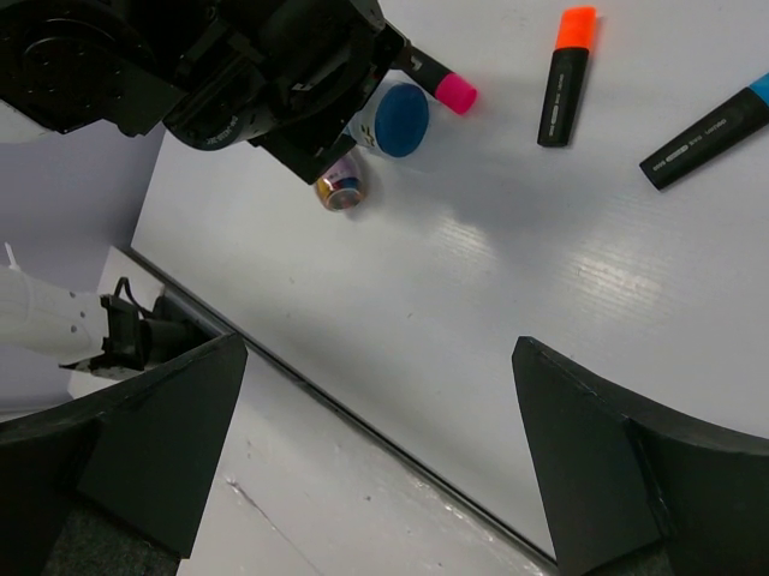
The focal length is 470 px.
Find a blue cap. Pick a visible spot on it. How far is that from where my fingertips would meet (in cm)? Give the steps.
Where the fingertips would meet: pixel (376, 345), depth ≈ 14.9 cm
Blue cap: pixel (401, 120), depth ≈ 41.5 cm
Forward = object depth − fingertip depth = 41.5 − 14.9 = 26.6 cm
Right of the fingertips ≈ 1.2 cm
Down from the fingertips ≈ -16.4 cm
Straight-line distance = √(forward² + right² + down²) = √(26.6² + 1.2² + (-16.4)²) = 31.3 cm
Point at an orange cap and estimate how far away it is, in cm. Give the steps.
Location: (578, 23)
Opposite edges: (561, 26), (593, 31)
Span in the image = √((593 − 561)² + (31 − 26)²) = 32 px
True span ≈ 2.4 cm
Distance = focal length × true span ÷ span in the image = 470 × 2.4 ÷ 32 = 35.2 cm
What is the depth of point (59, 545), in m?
0.071
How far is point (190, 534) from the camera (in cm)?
11.3
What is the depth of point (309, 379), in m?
0.494
